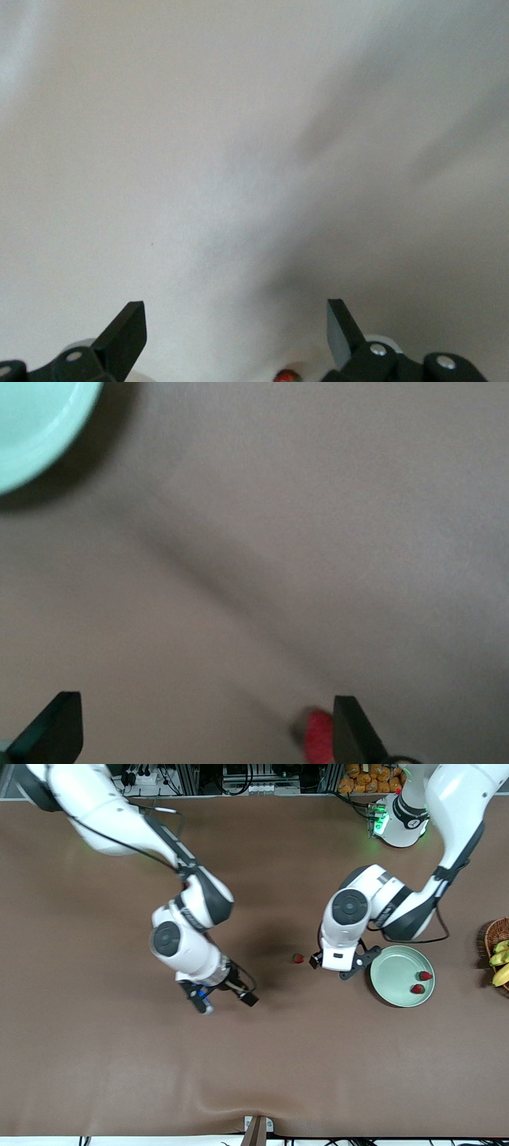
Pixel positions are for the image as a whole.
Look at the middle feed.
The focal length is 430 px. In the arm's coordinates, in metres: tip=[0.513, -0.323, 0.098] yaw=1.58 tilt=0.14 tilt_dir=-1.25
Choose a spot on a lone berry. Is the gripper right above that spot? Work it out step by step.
Lone berry: at (317, 741)
Spot straight below the gripper: (239, 639)
Gap right in the picture ~ 0.046 m
Gap up in the picture ~ -0.061 m
Picture right, in the arm's axes = (cos(yaw), sin(yaw)) = (cos(1.58), sin(1.58)) = (-0.009, 1.000)
Picture up, in the arm's axes = (-sin(yaw), cos(yaw)) = (-1.000, -0.009)
Move = gap right * picture right + gap up * picture up = 0.046 * (-0.009, 1.000) + (-0.061) * (-1.000, -0.009) = (0.061, 0.047) m
Target = tip + move = (0.513, -0.323) + (0.061, 0.047) = (0.574, -0.276) m
Distance to move = sqrt(0.061**2 + 0.047**2) = 0.077 m
Lined up (within 0.02 m)? 0.077 >= 0.02, so no
